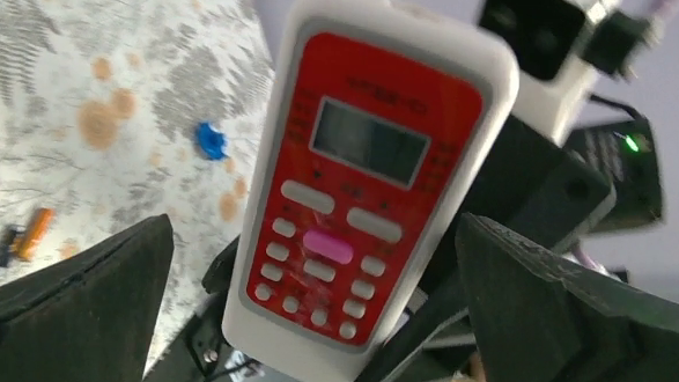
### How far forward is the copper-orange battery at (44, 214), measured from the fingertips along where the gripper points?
0.141 m.

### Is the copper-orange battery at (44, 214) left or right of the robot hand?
Left.

